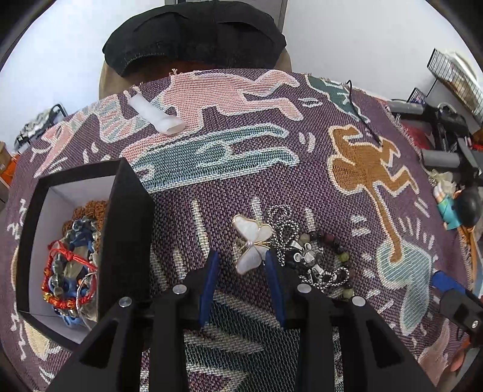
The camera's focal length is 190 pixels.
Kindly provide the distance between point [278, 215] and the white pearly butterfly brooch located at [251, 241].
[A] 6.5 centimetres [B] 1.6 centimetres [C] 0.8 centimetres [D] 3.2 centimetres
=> D
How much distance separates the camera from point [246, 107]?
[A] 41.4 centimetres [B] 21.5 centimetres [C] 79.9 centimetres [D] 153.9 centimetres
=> B
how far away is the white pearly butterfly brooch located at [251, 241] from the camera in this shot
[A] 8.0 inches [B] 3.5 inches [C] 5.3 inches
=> C
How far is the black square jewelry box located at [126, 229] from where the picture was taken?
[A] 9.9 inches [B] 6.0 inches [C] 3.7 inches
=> C
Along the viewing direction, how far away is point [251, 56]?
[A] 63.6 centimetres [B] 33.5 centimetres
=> B
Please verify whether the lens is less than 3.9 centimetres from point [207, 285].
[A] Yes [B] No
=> B
